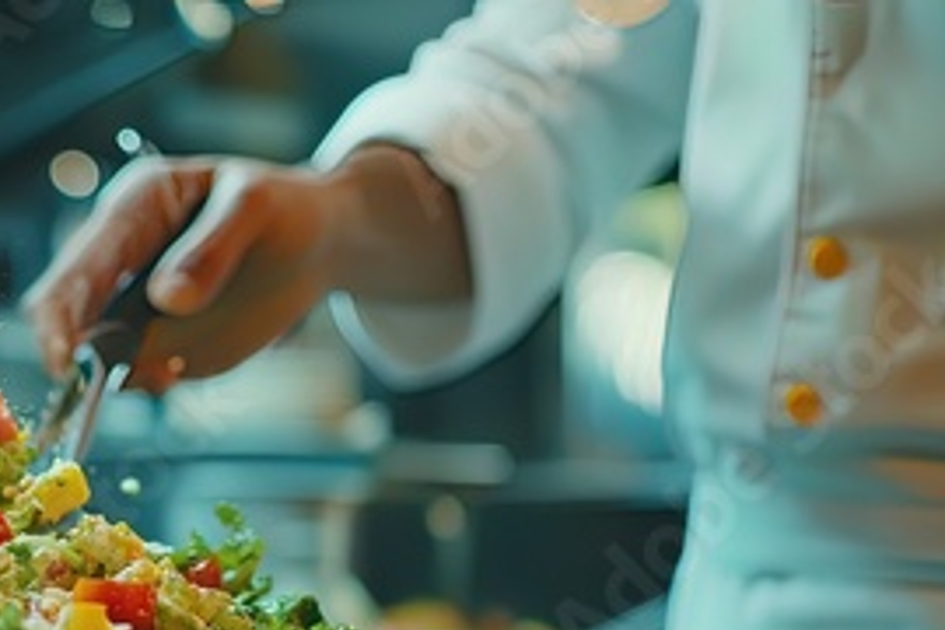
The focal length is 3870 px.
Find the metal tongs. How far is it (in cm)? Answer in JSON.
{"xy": [96, 372], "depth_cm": 143.3}
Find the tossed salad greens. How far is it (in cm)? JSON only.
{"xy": [26, 610], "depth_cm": 133.1}
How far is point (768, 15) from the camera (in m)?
1.56
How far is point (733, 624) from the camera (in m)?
1.57
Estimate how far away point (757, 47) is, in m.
1.56
